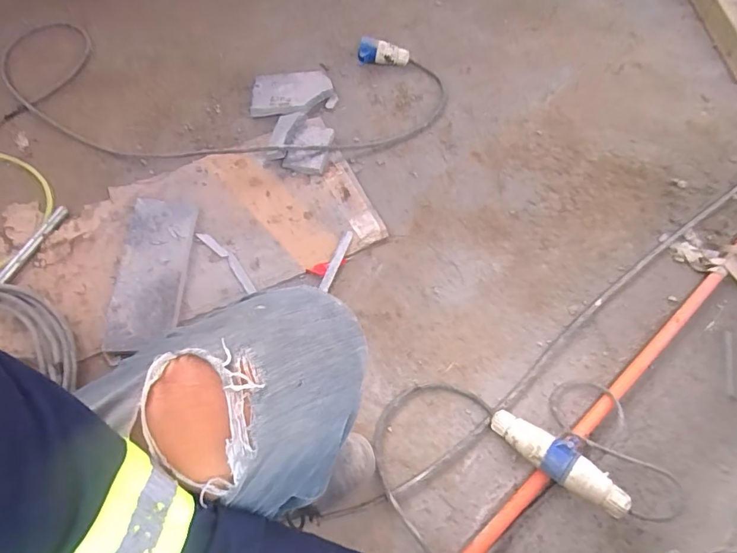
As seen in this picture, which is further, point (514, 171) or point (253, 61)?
point (253, 61)

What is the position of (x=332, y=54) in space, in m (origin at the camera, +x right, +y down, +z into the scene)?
(-0.086, -0.529, 1.119)

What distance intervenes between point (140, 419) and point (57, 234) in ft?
2.505

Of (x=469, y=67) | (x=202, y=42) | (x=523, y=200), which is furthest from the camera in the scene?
(x=202, y=42)

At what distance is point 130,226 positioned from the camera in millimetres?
878

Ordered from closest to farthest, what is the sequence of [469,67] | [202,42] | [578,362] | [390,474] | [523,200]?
1. [390,474]
2. [578,362]
3. [523,200]
4. [469,67]
5. [202,42]

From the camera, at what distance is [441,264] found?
2.826ft

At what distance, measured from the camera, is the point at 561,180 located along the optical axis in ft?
3.143

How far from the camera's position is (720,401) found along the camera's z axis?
2.413 feet

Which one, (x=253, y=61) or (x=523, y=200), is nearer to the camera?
(x=523, y=200)

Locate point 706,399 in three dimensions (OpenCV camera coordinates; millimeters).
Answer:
(534, 194, 741)

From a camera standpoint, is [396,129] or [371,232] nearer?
[371,232]

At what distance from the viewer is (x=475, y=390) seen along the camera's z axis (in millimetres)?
749

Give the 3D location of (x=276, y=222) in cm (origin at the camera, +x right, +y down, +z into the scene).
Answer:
(-17.7, -10.3, 89.7)

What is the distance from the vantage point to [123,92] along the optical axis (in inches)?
44.52

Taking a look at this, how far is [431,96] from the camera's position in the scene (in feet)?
3.440

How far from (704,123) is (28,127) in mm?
1489

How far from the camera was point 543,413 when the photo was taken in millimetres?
735

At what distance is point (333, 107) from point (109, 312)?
24.14 inches

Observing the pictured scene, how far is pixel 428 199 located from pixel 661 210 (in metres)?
0.457

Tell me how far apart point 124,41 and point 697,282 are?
1.428 m

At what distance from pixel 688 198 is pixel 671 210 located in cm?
5.5

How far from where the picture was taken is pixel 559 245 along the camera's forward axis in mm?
885
